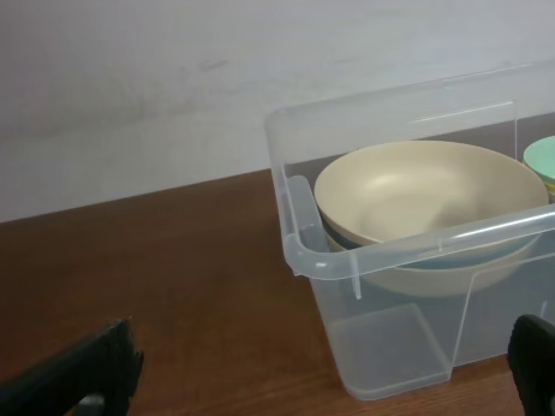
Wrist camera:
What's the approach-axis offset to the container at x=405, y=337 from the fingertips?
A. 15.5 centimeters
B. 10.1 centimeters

B

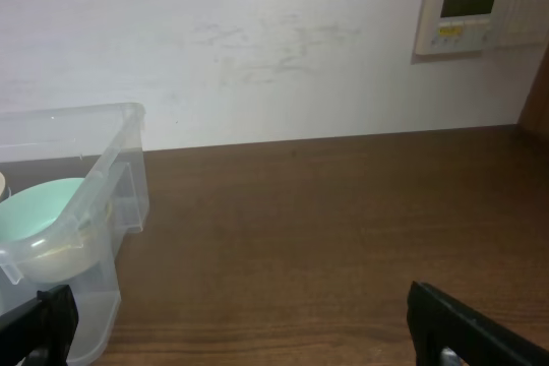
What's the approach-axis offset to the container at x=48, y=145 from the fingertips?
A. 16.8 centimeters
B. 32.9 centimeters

B

